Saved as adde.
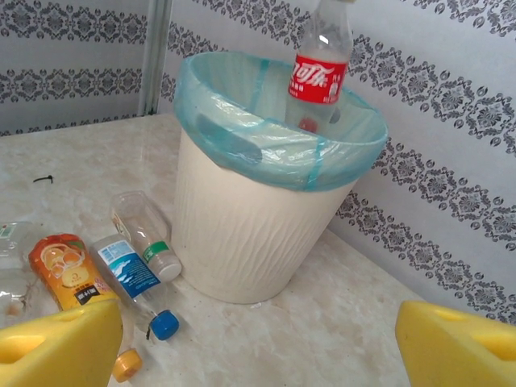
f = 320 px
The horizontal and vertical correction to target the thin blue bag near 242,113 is 1.5 cm to the left and 1.3 cm up.
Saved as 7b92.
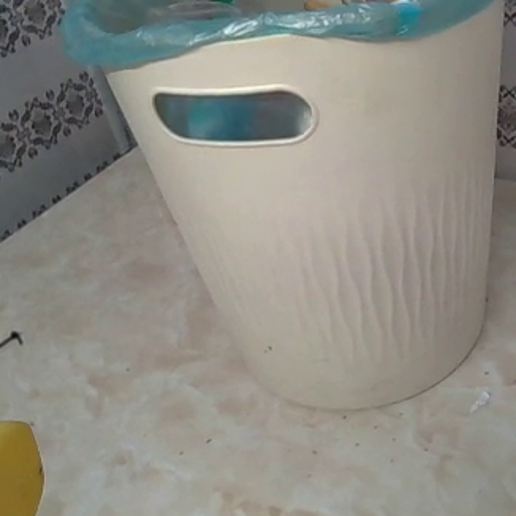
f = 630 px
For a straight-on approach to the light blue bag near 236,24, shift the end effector 4.7 cm to the left and 2.9 cm up.
